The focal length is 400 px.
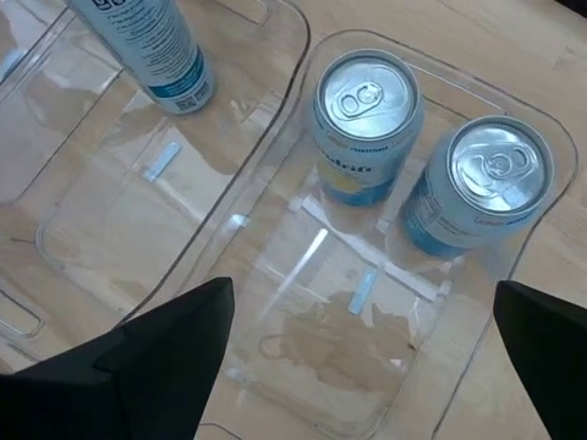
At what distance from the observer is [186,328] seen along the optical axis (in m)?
0.080

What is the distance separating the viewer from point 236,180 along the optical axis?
343 millimetres

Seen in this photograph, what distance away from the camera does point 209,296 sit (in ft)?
0.302

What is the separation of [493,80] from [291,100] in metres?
0.181

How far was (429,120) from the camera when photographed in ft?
1.098

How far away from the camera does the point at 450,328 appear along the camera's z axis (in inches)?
11.70

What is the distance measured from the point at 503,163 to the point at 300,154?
0.594ft

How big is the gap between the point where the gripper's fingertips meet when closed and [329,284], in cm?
21.0

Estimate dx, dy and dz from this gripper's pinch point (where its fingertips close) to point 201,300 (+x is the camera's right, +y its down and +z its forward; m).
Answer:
(-0.040, -0.001, -0.018)

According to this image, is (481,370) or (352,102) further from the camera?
(481,370)

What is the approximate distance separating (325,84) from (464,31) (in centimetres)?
21.5

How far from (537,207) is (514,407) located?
179mm

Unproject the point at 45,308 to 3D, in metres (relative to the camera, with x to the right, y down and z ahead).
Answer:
(-0.200, 0.072, 0.337)

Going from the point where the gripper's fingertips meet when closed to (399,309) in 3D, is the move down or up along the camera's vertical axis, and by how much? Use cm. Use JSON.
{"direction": "down", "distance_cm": 5.1}

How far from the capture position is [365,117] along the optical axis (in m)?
0.209

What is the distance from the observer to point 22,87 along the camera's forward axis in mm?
385

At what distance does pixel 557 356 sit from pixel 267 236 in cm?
26.4

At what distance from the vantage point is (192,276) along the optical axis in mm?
329

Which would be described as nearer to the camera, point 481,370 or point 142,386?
point 142,386

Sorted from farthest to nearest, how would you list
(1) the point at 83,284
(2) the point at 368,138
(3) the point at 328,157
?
1. (1) the point at 83,284
2. (3) the point at 328,157
3. (2) the point at 368,138

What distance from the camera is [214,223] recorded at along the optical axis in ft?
1.104

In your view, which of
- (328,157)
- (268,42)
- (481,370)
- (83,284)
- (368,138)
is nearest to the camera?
(368,138)

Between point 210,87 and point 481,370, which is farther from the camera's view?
point 210,87

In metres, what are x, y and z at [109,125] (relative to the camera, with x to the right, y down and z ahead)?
(-0.163, -0.085, 0.367)

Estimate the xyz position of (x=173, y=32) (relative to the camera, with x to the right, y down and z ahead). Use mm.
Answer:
(-80, -126, 271)

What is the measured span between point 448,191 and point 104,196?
286 millimetres

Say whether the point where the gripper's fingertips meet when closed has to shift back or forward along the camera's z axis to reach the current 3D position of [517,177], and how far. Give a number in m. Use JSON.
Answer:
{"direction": "forward", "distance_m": 0.084}
